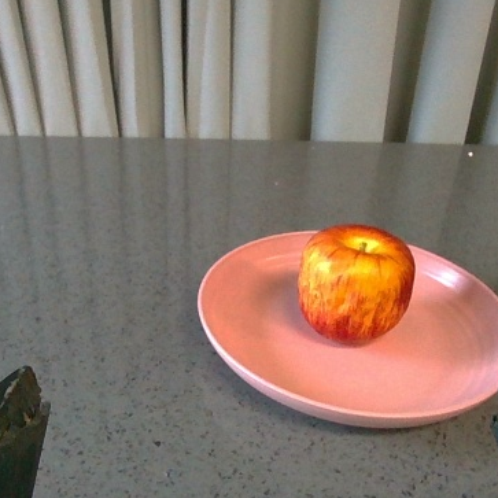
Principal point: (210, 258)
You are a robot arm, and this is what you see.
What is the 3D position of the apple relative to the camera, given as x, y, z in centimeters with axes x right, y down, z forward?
[8.2, 1.3, 30.8]

